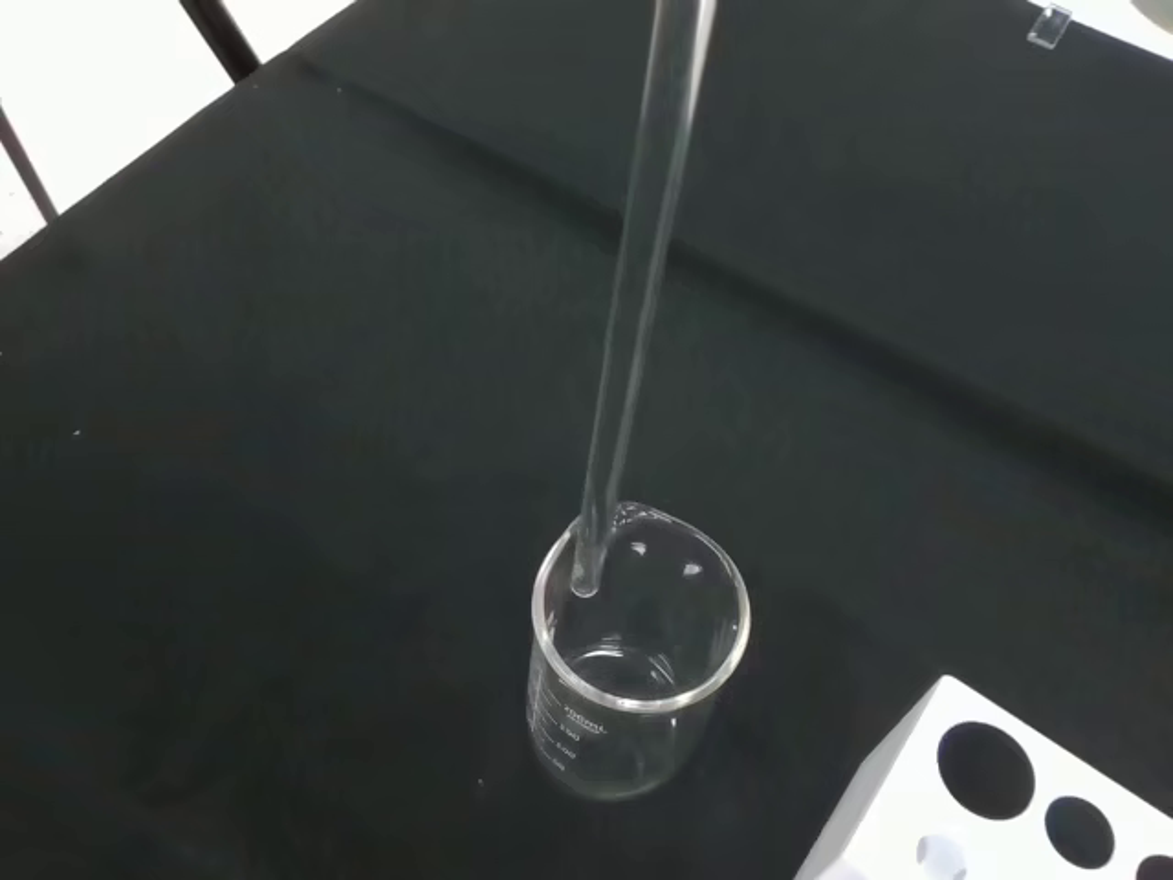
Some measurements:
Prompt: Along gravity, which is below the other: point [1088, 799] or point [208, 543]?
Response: Point [208, 543]

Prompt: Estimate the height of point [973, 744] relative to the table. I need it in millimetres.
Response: 82 millimetres

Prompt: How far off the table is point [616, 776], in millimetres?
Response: 25 millimetres

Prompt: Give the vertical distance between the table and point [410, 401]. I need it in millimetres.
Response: 0 millimetres

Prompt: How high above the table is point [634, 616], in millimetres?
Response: 35 millimetres

